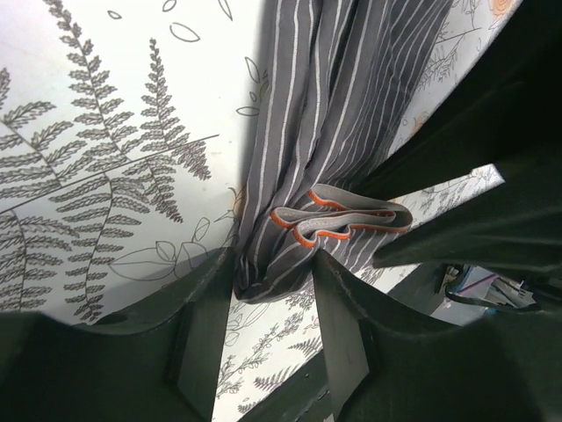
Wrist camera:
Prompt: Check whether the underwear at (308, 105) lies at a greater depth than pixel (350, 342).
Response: Yes

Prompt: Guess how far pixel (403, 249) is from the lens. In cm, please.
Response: 14.4 centimetres

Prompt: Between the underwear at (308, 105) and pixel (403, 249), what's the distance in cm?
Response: 7.1 centimetres

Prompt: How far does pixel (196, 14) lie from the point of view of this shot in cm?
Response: 10.2 centimetres

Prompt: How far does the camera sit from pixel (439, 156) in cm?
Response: 15.7 centimetres

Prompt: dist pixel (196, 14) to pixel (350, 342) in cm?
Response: 10.0 centimetres

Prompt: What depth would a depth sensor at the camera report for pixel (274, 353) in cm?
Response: 21.6 centimetres

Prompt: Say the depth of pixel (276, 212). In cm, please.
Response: 14.1 centimetres

